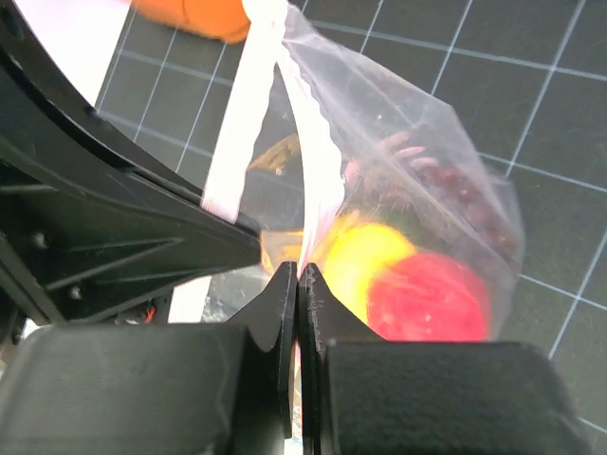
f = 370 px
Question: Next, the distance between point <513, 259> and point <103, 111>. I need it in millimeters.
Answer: 653 millimeters

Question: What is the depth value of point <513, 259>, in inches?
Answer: 15.2 inches

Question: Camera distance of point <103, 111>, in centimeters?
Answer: 62.7 centimeters

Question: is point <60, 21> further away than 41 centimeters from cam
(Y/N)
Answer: Y

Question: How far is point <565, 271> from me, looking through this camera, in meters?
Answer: 0.370 meters

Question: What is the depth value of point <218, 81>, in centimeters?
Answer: 54.4 centimeters

